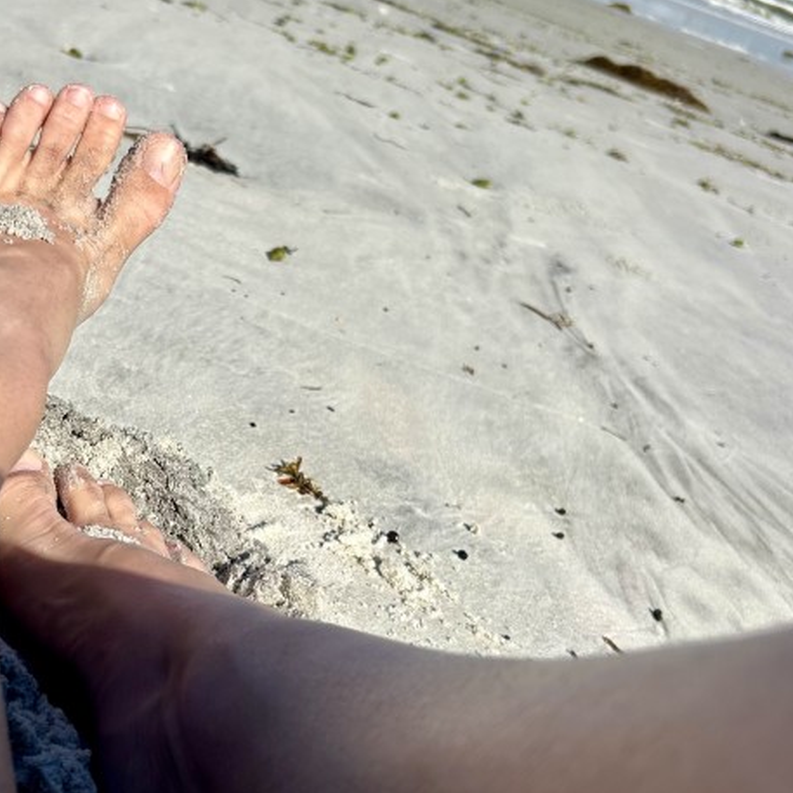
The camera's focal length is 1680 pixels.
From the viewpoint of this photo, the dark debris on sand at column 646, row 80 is 430.9 centimeters away.
